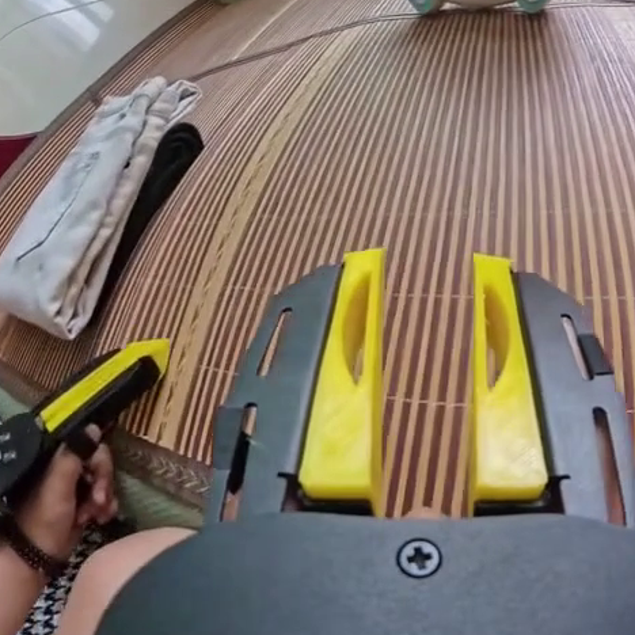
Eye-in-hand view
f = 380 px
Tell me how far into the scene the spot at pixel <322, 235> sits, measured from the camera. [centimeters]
33.8 centimeters
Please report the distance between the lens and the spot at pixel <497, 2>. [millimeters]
420 millimeters
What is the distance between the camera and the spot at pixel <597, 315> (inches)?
7.8 inches
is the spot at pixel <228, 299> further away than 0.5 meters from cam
Nope
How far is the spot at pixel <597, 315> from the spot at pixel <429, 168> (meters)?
0.203 meters
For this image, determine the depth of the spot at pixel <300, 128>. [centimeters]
44.2 centimeters
